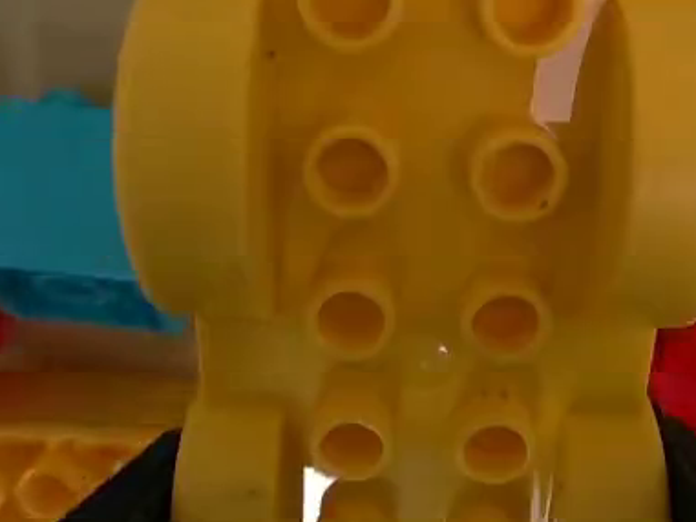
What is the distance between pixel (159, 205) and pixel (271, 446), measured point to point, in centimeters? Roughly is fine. About 3cm
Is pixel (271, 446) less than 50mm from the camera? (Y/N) N
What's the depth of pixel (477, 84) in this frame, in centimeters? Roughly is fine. About 7cm
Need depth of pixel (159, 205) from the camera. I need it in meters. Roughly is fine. About 0.06m
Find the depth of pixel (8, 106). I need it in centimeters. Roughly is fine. About 12cm
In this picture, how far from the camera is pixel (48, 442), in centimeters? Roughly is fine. About 14cm
